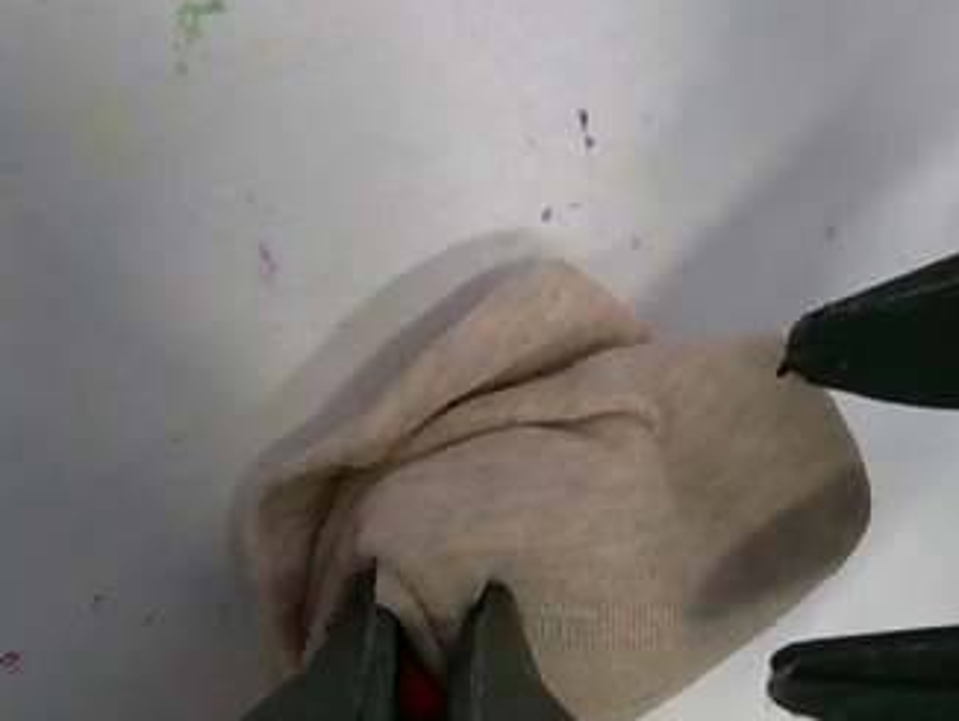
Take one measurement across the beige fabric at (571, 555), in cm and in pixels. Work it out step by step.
Actual size ≈ 5.9 cm
Endpoints: (413, 368), (681, 685)
Apparent size = √((681 − 413)² + (685 − 368)²) = 415 px
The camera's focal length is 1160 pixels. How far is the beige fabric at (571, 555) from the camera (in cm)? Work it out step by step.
Distance = focal length × actual size / apparent size = 1160 × 5.9 / 415 = 16.5 cm
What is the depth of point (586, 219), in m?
0.19
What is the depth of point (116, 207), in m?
0.14
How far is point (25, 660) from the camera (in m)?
0.14
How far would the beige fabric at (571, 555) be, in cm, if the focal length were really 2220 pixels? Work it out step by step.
Distance = focal length × actual size / apparent size = 2220 × 5.9 / 415 = 31.6 cm
